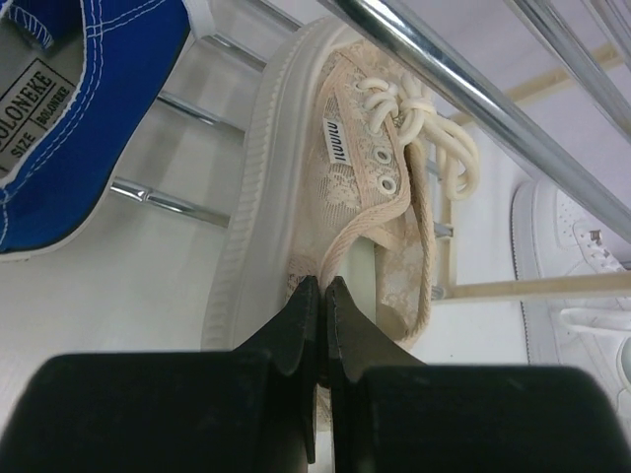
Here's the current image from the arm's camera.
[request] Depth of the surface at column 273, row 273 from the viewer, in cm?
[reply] 15 cm
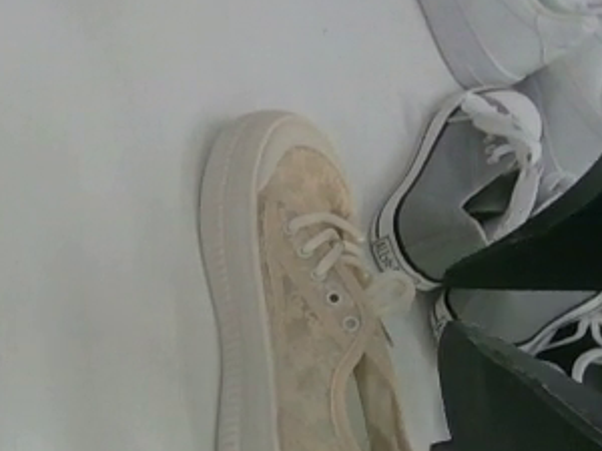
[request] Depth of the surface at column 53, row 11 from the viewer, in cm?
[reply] 43 cm
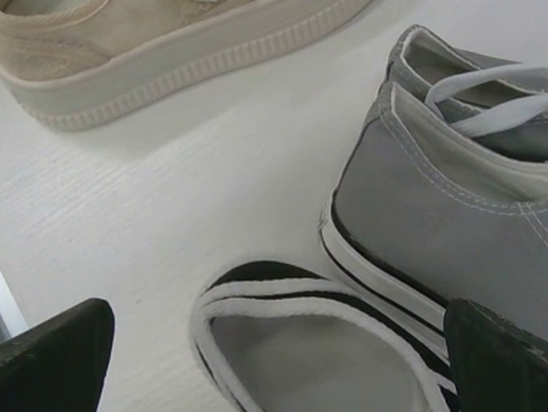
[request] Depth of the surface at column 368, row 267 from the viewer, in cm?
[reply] 24 cm
